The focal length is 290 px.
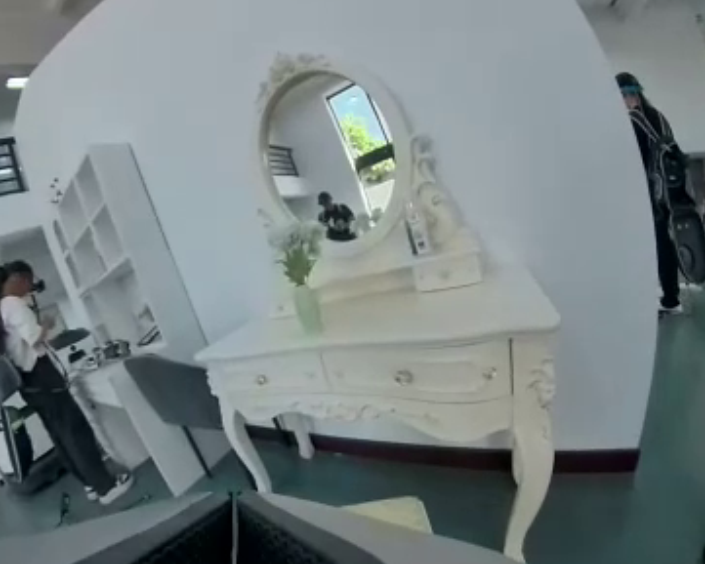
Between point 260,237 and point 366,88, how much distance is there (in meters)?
0.639

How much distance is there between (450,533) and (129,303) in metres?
2.173

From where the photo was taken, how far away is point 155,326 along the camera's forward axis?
4.640 ft

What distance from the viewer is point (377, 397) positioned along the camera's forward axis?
2.164 feet

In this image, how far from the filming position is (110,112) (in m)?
1.288

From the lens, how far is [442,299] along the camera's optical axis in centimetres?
75.1

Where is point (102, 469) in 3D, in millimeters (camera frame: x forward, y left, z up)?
(1008, 1325, -1022)

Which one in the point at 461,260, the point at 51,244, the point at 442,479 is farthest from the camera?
the point at 51,244

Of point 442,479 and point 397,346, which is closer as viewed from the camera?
point 397,346

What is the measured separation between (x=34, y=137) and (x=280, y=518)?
3676 mm

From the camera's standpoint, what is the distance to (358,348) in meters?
0.647

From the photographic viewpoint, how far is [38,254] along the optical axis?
2.148 m

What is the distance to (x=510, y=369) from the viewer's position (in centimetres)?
54.2

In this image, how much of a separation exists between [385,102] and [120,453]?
2.218 m

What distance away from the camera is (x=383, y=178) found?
3.141 feet

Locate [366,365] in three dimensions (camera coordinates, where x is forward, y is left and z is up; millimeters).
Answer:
(651, -35, -182)

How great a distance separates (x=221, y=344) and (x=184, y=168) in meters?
0.871

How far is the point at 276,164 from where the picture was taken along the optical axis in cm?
106.1

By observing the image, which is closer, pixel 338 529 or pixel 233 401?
pixel 338 529

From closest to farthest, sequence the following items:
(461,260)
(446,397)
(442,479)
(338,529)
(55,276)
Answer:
1. (338,529)
2. (446,397)
3. (461,260)
4. (442,479)
5. (55,276)

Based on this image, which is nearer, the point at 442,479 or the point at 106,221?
the point at 442,479

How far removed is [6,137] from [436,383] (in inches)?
181.08

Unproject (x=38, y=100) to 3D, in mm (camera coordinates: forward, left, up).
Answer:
(1566, 2551, 1906)
